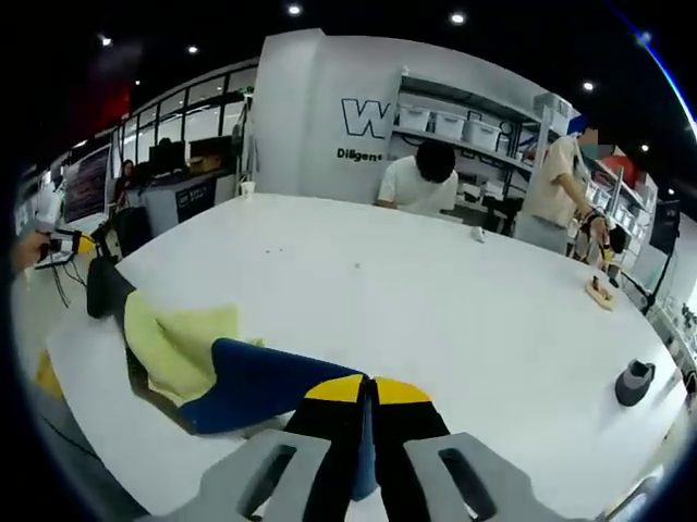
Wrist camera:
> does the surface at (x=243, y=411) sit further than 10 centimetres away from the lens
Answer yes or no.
Yes.
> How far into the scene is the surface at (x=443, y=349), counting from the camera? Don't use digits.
Thirty-five centimetres.
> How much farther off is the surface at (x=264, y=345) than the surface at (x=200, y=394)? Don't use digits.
Ten centimetres.
